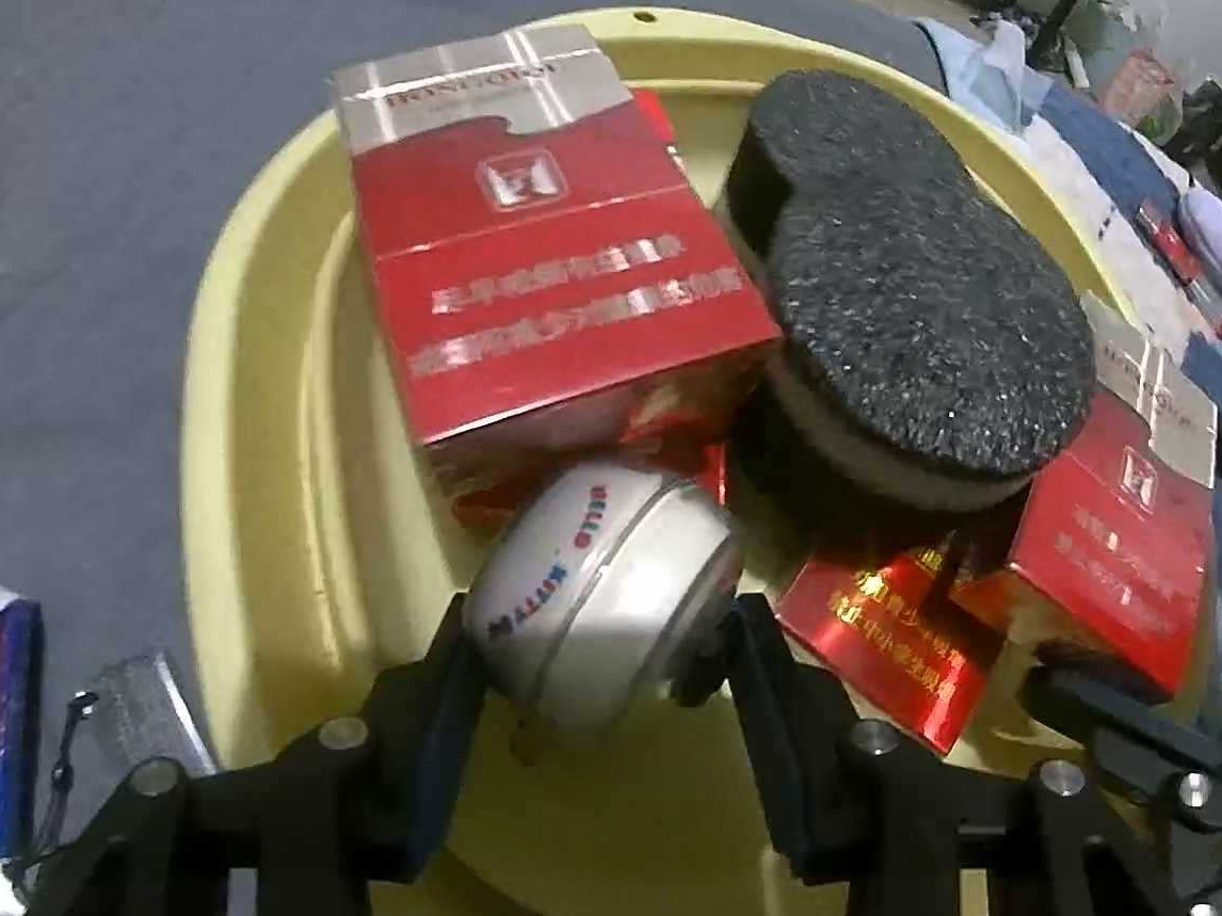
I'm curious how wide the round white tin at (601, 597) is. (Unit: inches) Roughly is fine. approx. 2 in
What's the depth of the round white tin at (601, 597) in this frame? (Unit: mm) approx. 95 mm
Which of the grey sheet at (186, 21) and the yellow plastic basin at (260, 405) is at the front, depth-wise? the yellow plastic basin
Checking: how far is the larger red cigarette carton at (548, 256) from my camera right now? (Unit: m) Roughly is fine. approx. 0.10 m
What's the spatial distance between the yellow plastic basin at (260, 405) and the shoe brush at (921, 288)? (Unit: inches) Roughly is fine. approx. 5 in
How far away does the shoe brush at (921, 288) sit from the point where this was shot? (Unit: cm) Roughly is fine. approx. 11 cm
